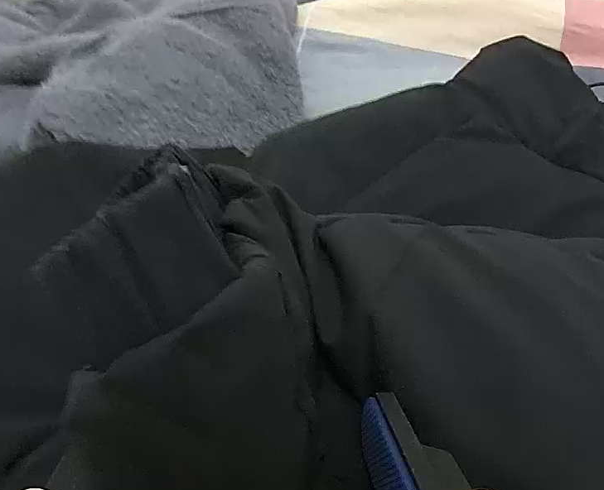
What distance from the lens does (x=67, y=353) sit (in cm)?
20.5

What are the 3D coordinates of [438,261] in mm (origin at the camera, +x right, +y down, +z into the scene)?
(40, 5, 146)

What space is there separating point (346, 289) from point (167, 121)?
21.1 cm

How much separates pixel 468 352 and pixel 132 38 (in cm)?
32.7

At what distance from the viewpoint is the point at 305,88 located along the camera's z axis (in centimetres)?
41.6

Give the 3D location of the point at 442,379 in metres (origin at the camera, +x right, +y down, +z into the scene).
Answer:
(0.037, 0.035, 0.127)

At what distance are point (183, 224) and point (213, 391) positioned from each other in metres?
0.04

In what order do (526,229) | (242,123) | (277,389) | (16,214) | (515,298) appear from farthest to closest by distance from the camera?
(242,123) → (16,214) → (526,229) → (515,298) → (277,389)

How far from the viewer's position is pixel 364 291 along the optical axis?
142 millimetres

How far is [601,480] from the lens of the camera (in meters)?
0.11

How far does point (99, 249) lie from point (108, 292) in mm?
10

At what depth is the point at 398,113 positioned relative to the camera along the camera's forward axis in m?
0.26

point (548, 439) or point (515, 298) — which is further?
point (515, 298)

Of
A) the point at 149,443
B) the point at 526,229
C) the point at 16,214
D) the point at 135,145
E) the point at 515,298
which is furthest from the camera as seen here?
the point at 135,145

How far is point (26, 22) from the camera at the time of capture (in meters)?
0.48

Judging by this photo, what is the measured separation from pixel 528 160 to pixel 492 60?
9.6cm

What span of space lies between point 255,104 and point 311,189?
5.02 inches

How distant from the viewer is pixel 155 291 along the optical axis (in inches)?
4.47

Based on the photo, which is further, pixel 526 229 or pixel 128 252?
pixel 526 229

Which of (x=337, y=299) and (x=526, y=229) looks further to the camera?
(x=526, y=229)

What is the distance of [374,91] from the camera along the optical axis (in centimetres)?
41.5

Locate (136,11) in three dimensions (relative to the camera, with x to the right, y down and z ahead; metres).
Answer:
(-0.181, -0.268, 0.511)

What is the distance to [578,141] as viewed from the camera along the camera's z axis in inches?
9.49
